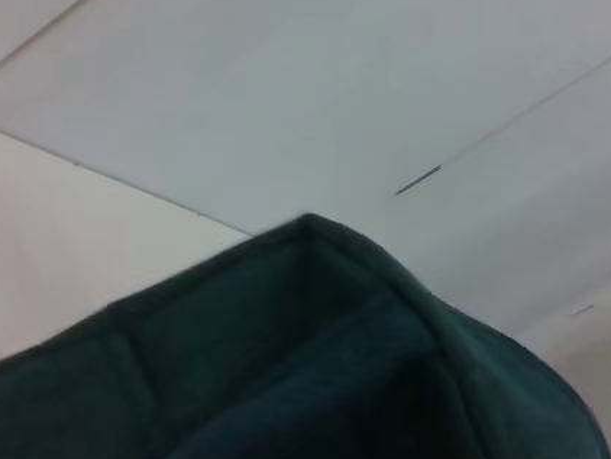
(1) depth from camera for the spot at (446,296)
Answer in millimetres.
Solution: 1055 mm.
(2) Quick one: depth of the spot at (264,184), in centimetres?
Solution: 63.5 cm.
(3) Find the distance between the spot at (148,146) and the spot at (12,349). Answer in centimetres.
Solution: 18.0 cm.
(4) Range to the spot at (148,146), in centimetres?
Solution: 53.5 cm.
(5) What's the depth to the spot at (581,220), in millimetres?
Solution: 1005 mm.
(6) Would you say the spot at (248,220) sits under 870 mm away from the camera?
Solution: Yes.
